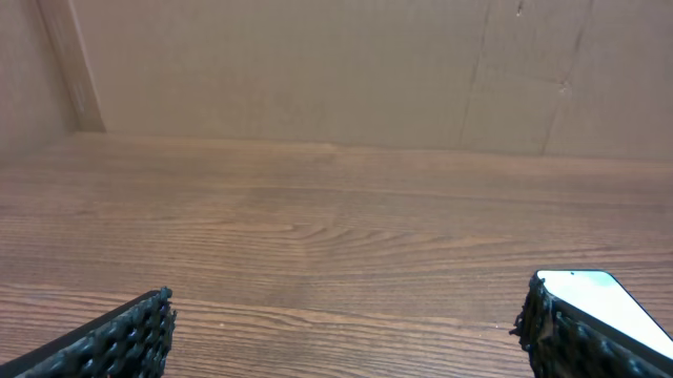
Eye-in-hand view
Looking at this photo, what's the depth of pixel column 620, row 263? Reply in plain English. The distance from the camera to pixel column 620, row 263 is 35.7 cm.
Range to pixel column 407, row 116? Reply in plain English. The camera is separated from pixel column 407, row 116 by 59.0 cm.
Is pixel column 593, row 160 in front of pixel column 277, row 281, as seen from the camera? No.
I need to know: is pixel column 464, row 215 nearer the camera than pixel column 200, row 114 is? Yes.
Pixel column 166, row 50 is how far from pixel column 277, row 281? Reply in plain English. Measured point to point, pixel column 277, row 281 and pixel column 166, row 50 are 46.2 cm apart.
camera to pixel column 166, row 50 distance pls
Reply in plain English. Relative to the camera, pixel column 166, row 50 sits at a depth of 56.9 cm.
